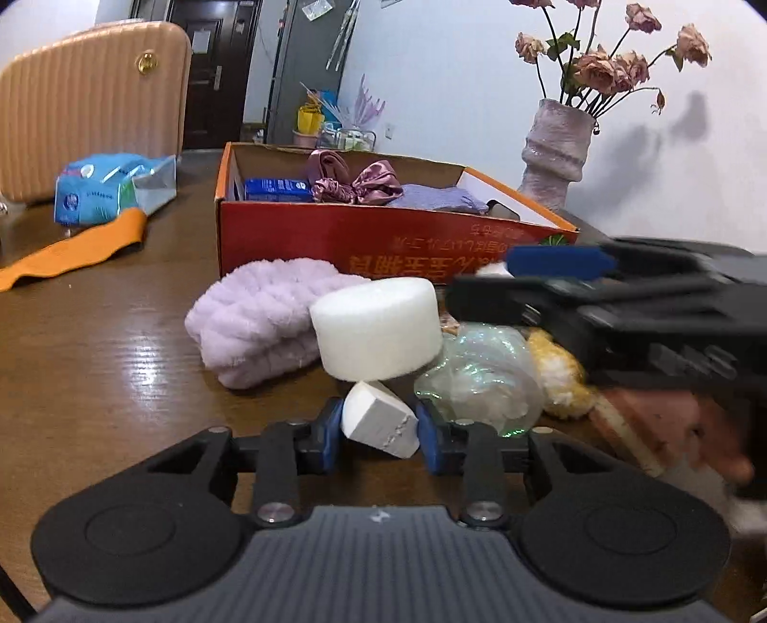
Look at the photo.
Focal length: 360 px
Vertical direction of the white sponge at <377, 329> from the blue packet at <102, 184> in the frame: down
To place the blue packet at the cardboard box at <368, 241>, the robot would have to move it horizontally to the right in the image.
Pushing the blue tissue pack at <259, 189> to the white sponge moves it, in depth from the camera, closer
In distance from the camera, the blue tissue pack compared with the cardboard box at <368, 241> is farther.
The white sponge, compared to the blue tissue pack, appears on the right side in the image.
